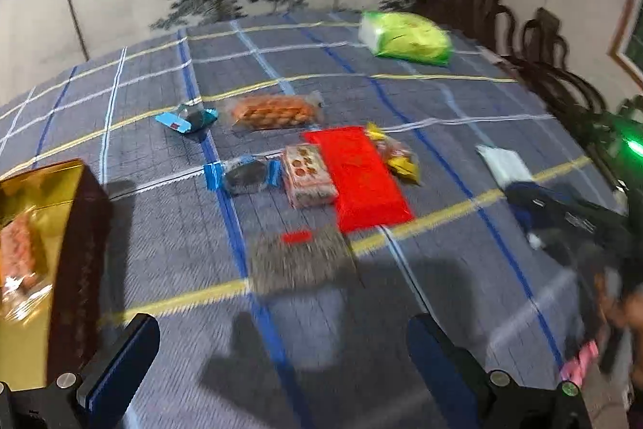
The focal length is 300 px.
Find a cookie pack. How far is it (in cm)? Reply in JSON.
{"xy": [309, 175], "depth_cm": 20.7}
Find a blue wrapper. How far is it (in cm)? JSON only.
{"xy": [188, 120], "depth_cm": 24.4}
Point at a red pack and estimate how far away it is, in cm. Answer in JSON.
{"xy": [361, 177], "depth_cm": 21.9}
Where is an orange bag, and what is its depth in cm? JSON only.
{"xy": [276, 111], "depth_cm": 25.8}
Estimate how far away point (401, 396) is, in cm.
14.9
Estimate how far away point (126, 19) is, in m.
0.695
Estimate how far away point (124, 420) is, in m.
0.135
